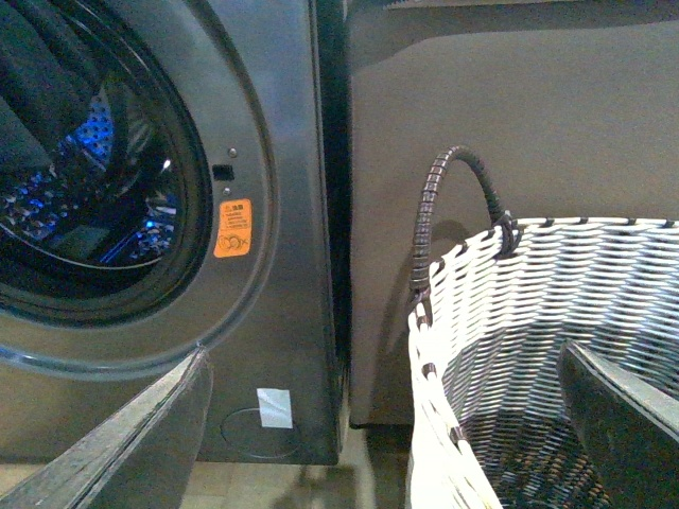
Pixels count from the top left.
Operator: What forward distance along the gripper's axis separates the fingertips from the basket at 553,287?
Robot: The basket at 553,287 is 266 mm ahead.
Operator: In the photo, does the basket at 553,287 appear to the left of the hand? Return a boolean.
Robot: false
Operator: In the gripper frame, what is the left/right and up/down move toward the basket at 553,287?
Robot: It's 199 mm right and 159 mm down in the gripper's frame.
